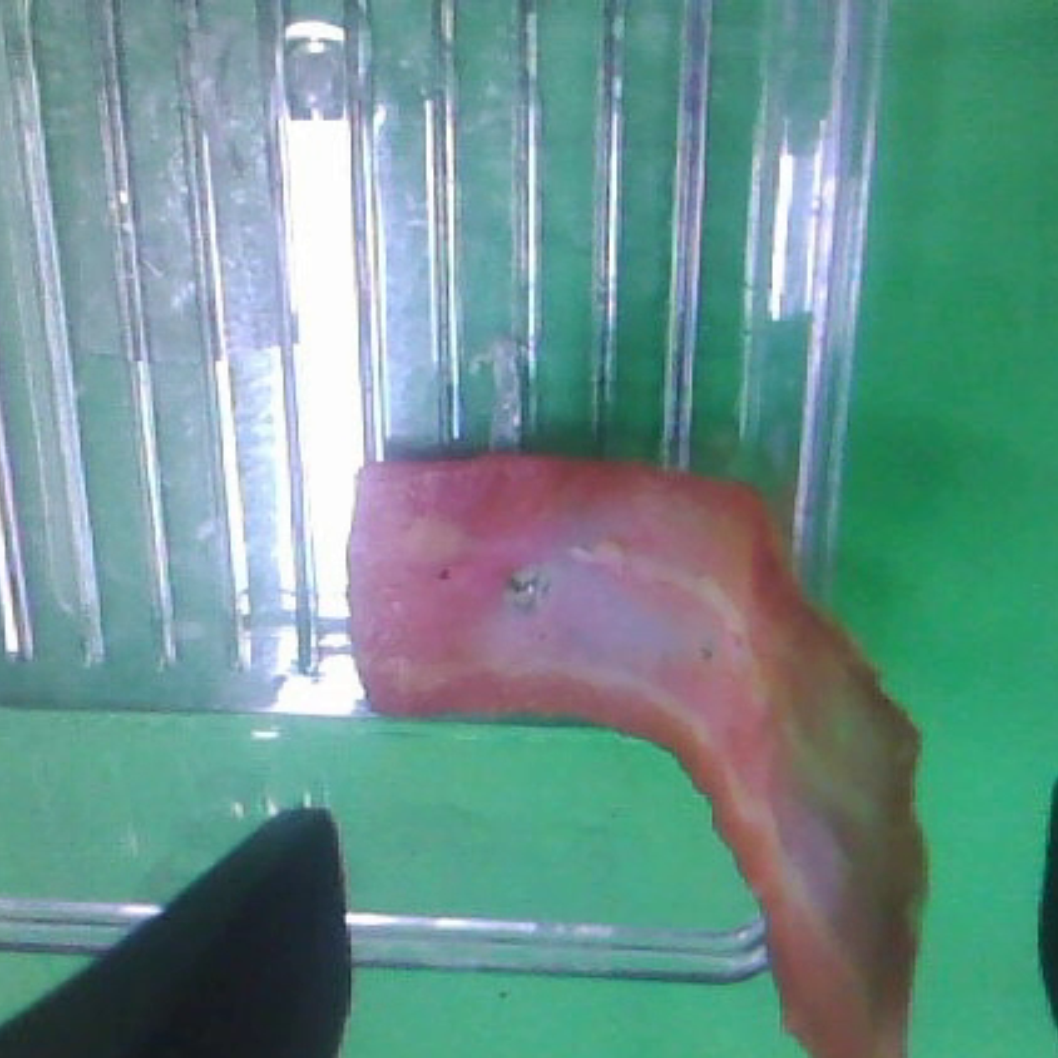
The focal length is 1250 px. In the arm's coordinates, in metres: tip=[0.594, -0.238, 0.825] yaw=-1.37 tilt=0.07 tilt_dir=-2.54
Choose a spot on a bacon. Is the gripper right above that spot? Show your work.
Bacon: at (620, 628)
Where the gripper would land: (652, 587)
Gap right in the picture ≈ -0.005 m
Gap up in the picture ≈ -0.007 m
Picture right, in the arm's axes = (cos(yaw), sin(yaw)) = (cos(-1.37), sin(-1.37)) = (0.199, -0.980)
Picture up, in the arm's axes = (-sin(yaw), cos(yaw)) = (0.980, 0.199)
Move = gap right * picture right + gap up * picture up = -0.005 * (0.199, -0.980) + (-0.007) * (0.980, 0.199) = (-0.008, 0.004) m
Goal = tip + move = (0.594, -0.238) + (-0.008, 0.004) = (0.586, -0.234) m
Distance to move = sqrt((-0.008)^2 + 0.004^2) = 0.009 m
Lined up (within 0.02 m)? 0.009 < 0.02, so yes
